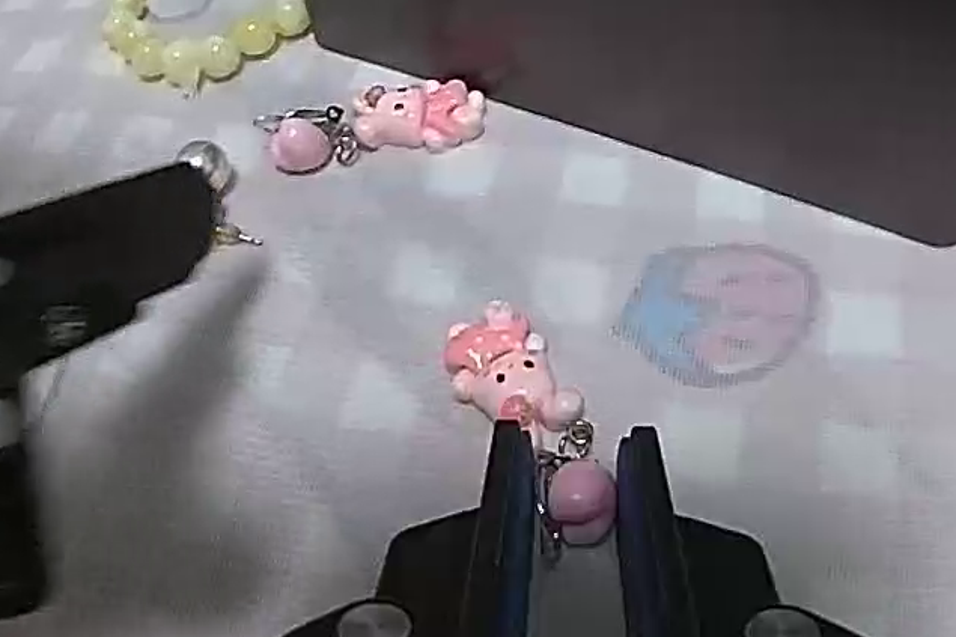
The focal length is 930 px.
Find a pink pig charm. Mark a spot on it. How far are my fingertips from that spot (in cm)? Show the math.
Where the fingertips would meet: at (577, 479), depth: about 12.9 cm
Pink pig charm: at (499, 366), depth: about 13.9 cm
Ahead = object depth - fingertip depth = 13.9 - 12.9 = 1.0 cm
Right of the fingertips: about -1.2 cm
Down from the fingertips: about -1.5 cm
Distance = sqrt(ahead^2 + right^2 + down^2) = sqrt(1.0^2 + (-1.2)^2 + (-1.5)^2) = 2.2 cm
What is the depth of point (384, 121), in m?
0.172
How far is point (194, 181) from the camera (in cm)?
12.3
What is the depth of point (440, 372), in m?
0.143
